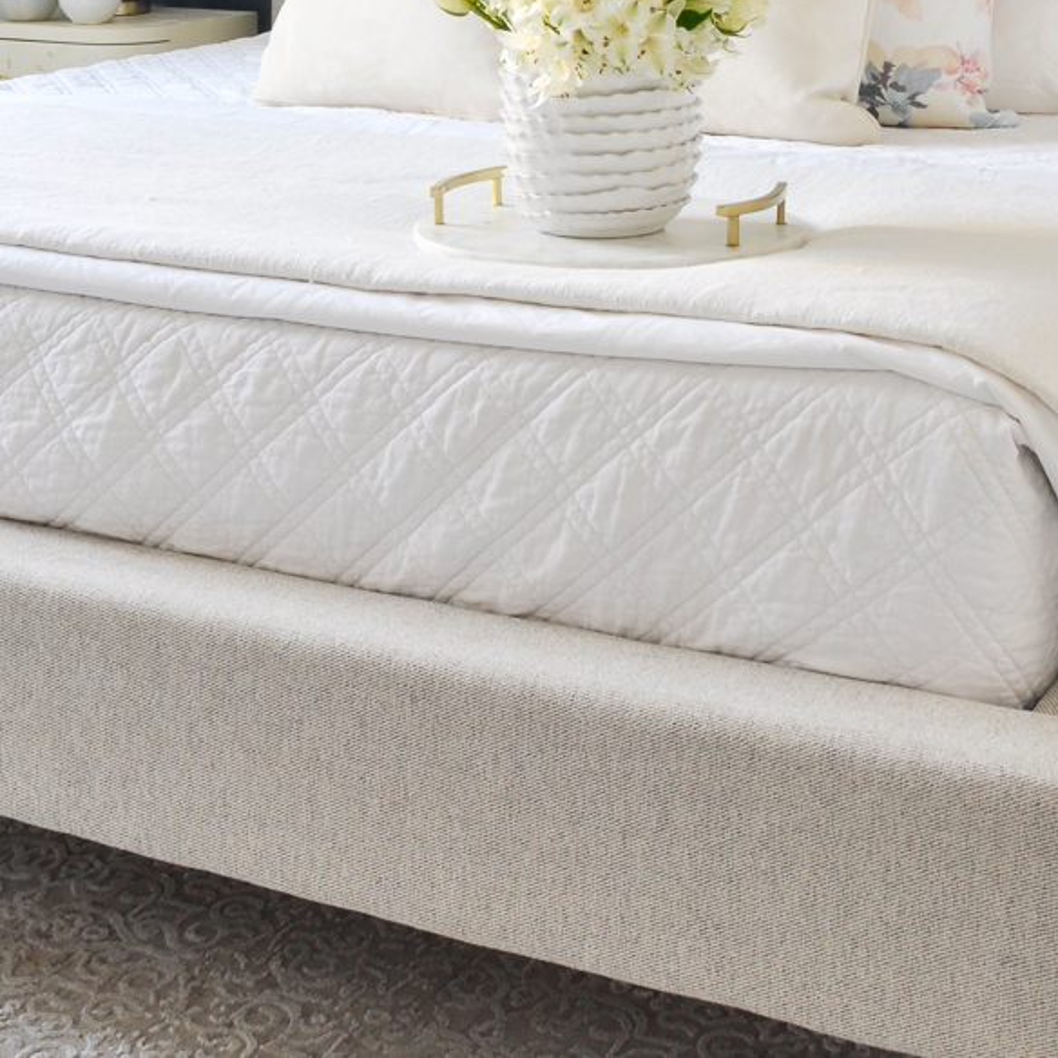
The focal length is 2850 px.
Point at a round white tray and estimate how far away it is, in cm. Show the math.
Location: (627, 252)
Endpoints: (413, 238), (805, 241)
Size in pixels = sqrt((805 - 413)^2 + (241 - 238)^2) = 392 px
True size ≈ 40.9 cm
Depth = focal length * true size / size in pixels = 2850 * 40.9 / 392 = 297.4 cm
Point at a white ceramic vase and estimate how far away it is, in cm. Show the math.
Location: (600, 154)
Endpoints: (508, 162), (698, 149)
Size in pixels = sqrt((698 - 508)^2 + (162 - 149)^2) = 190 px
True size ≈ 20.1 cm
Depth = focal length * true size / size in pixels = 2850 * 20.1 / 190 = 301.5 cm
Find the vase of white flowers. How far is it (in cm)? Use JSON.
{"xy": [600, 44], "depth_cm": 291.5}
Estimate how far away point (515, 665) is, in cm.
271.2
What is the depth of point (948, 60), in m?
3.815
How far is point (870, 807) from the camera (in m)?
2.587
